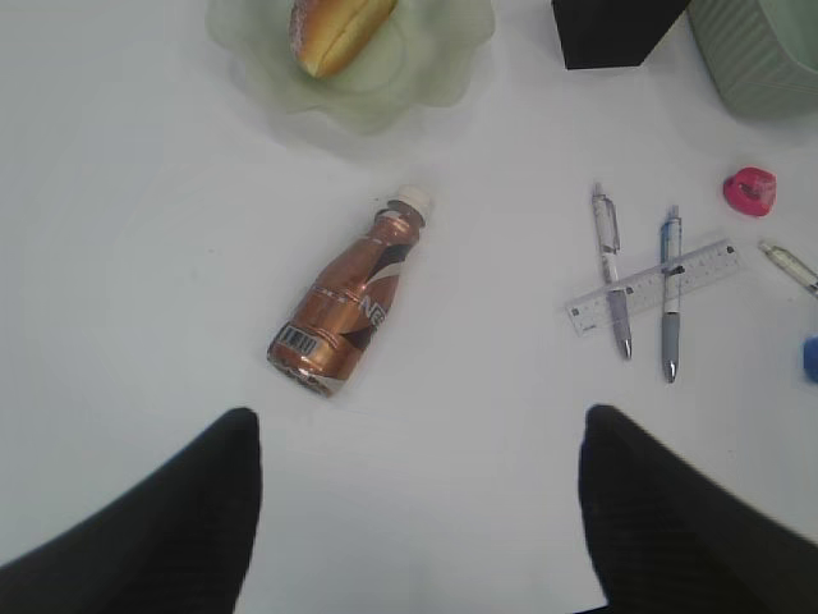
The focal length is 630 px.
[request] What would it take, sideways and vertically, for the arm to point at the bread? Give it in centimeters. Answer in a sentence.
[reply] The in-plane displacement between the gripper axis and the bread amounts to 6.5 cm to the left and 8.1 cm up.
[request] Determine if the end effector, advanced 97 cm along its pointing direction, would still be short of the bread. Answer yes or no.
[reply] no
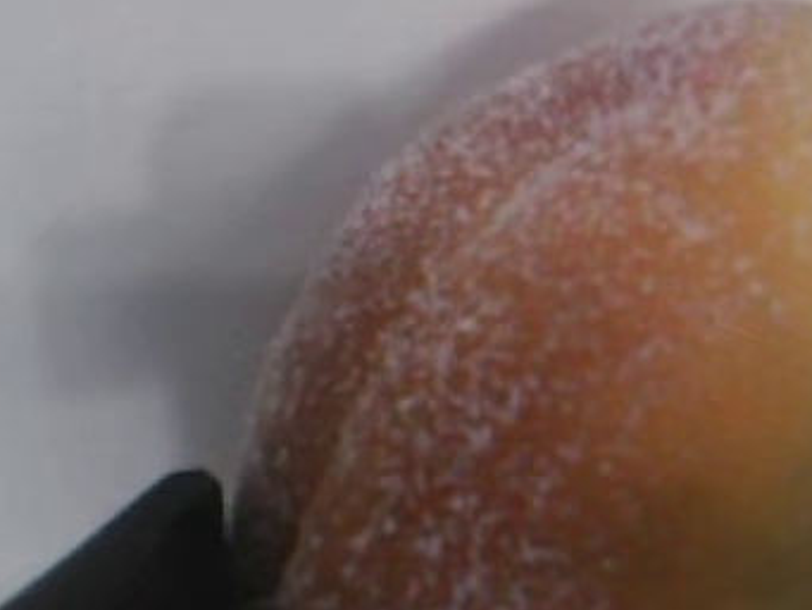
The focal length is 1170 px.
[request] What would it take, sideways and vertically, for the arm to point at the bread? Give it in centimeters. Answer in a sentence.
[reply] The in-plane displacement between the gripper axis and the bread amounts to 0.3 cm to the right and 3.1 cm up.
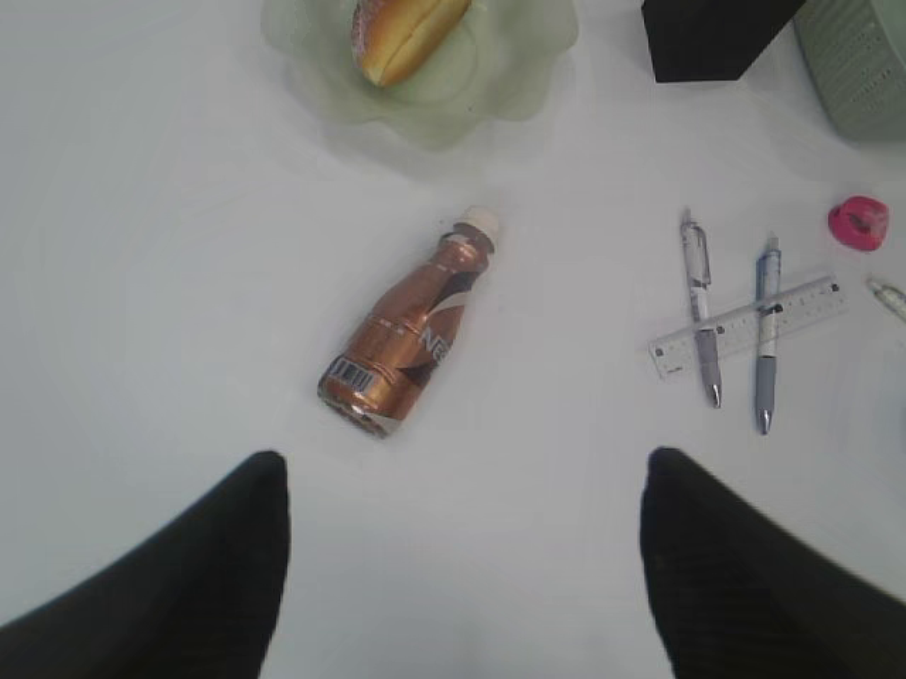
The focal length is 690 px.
[request] What would it take, sideways and vertically, for the arm to point at the bread? Give it in centimeters. Answer in a sentence.
[reply] The in-plane displacement between the gripper axis and the bread amounts to 4.3 cm to the left and 8.1 cm up.
